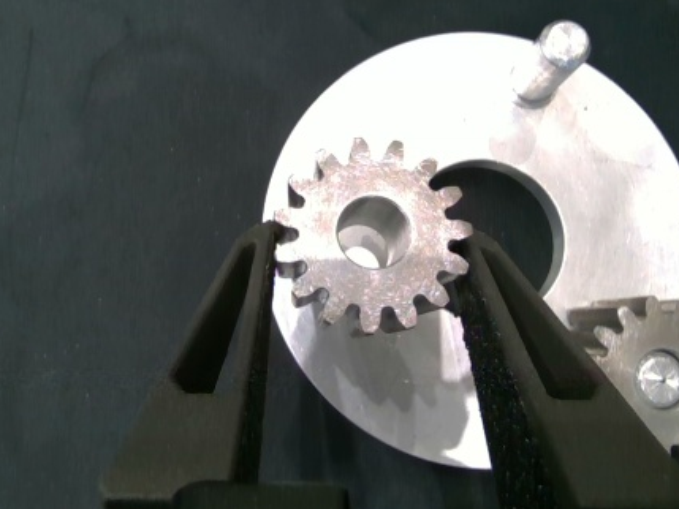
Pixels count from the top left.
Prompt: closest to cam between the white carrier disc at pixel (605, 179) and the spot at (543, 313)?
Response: the spot at (543, 313)

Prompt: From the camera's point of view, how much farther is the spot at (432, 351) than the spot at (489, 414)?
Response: approximately 60 millimeters

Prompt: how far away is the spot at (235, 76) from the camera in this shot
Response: approximately 170 millimeters

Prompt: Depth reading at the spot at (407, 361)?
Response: approximately 155 millimeters

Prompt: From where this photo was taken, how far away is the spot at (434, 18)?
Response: approximately 178 millimeters

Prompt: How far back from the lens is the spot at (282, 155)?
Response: approximately 160 millimeters

